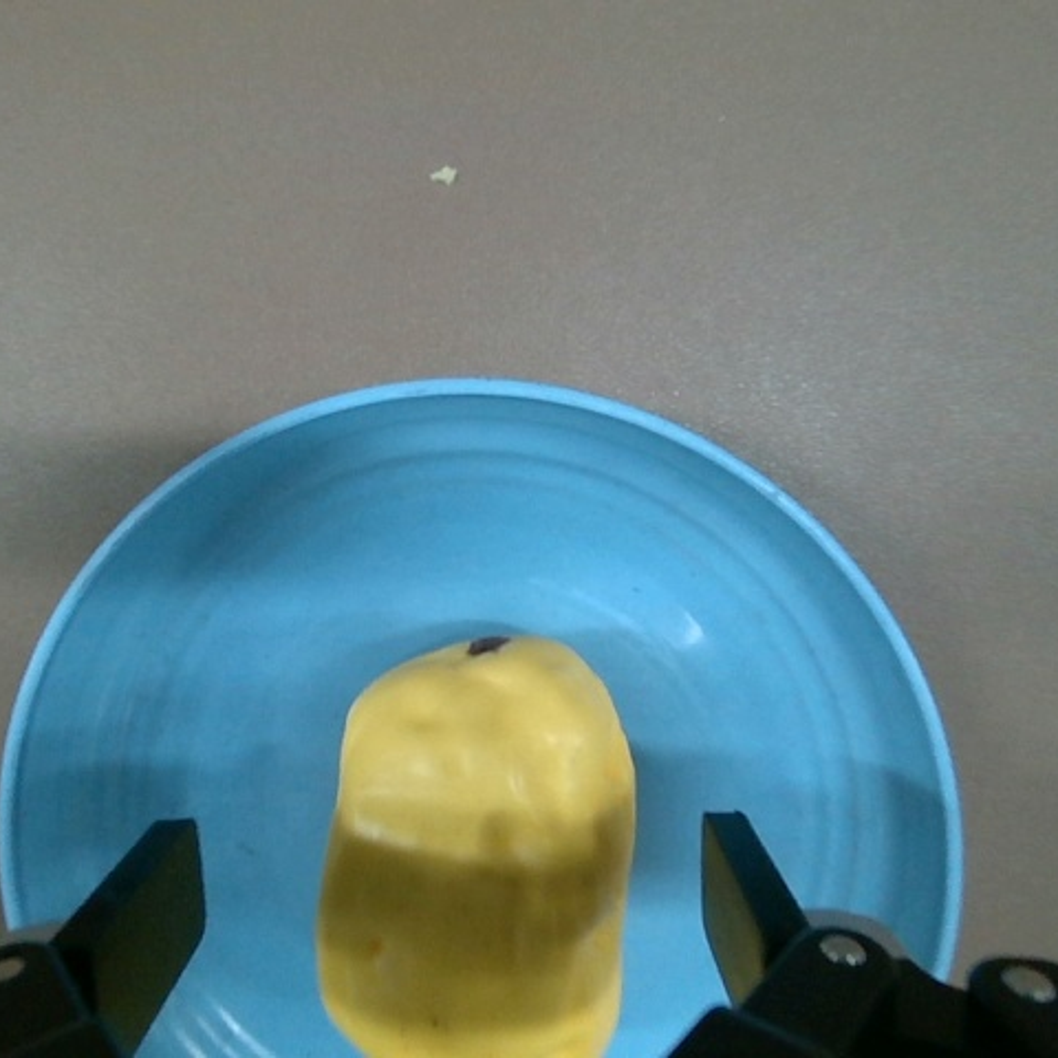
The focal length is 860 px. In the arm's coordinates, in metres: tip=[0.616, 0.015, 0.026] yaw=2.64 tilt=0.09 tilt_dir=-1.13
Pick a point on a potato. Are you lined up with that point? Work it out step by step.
Potato: at (483, 871)
Spot straight below the gripper: (453, 843)
Gap right in the picture: about 0.008 m
Gap up in the picture: about 0.006 m (as if seen from straight overhead; perspective puts the point's pixel below the landing spot)
Picture right, in the arm's axes = (cos(yaw), sin(yaw)) = (cos(2.64), sin(2.64)) = (-0.877, 0.481)
Picture up, in the arm's axes = (-sin(yaw), cos(yaw)) = (-0.481, -0.877)
Move = gap right * picture right + gap up * picture up = 0.008 * (-0.877, 0.481) + 0.006 * (-0.481, -0.877) = (-0.010, -0.001) m
Goal = tip + move = (0.616, 0.015) + (-0.010, -0.001) = (0.606, 0.014) m
Distance to move = sqrt((-0.010)^2 + (-0.001)^2) = 0.010 m
Lined up (within 0.02 m)? 0.010 < 0.02, so yes
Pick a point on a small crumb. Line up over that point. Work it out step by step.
Small crumb: at (441, 177)
Spot straight below the gripper: (453, 843)
Gap right in the picture: about -0.003 m
Gap up in the picture: about 0.135 m
Picture right, in the arm's axes = (cos(yaw), sin(yaw)) = (cos(2.64), sin(2.64)) = (-0.877, 0.481)
Picture up, in the arm's axes = (-sin(yaw), cos(yaw)) = (-0.481, -0.877)
Move = gap right * picture right + gap up * picture up = -0.003 * (-0.877, 0.481) + 0.135 * (-0.481, -0.877) = (-0.062, -0.120) m
Goal = tip + move = (0.616, 0.015) + (-0.062, -0.120) = (0.554, -0.105) m
Distance to move = sqrt((-0.062)^2 + (-0.120)^2) = 0.135 m
Lined up already (within 0.02 m)? 0.135 >= 0.02, so no
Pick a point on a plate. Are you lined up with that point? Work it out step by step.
Plate: at (459, 510)
Spot straight below the gripper: (453, 843)
Gap right in the picture: about 0.000 m
Gap up in the picture: about 0.064 m
Picture right, in the arm's axes = (cos(yaw), sin(yaw)) = (cos(2.64), sin(2.64)) = (-0.877, 0.481)
Picture up, in the arm's axes = (-sin(yaw), cos(yaw)) = (-0.481, -0.877)
Move = gap right * picture right + gap up * picture up = 0.000 * (-0.877, 0.481) + 0.064 * (-0.481, -0.877) = (-0.031, -0.056) m
Goal = tip + move = (0.616, 0.015) + (-0.031, -0.056) = (0.585, -0.041) m
Distance to move = sqrt((-0.031)^2 + (-0.056)^2) = 0.064 m
Lined up (within 0.02 m)? 0.064 >= 0.02, so no
